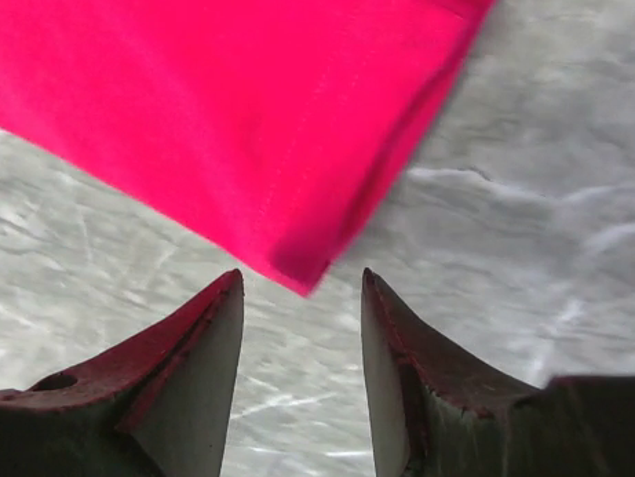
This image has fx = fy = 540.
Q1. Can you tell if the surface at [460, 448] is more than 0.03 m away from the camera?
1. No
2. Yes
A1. 2

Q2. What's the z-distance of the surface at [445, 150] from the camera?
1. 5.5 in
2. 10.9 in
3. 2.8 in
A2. 1

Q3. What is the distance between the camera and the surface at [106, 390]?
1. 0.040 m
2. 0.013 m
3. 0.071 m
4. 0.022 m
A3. 3

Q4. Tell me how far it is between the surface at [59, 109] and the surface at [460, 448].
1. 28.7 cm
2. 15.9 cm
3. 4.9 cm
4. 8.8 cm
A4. 2

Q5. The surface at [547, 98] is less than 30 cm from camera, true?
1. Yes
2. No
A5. 1

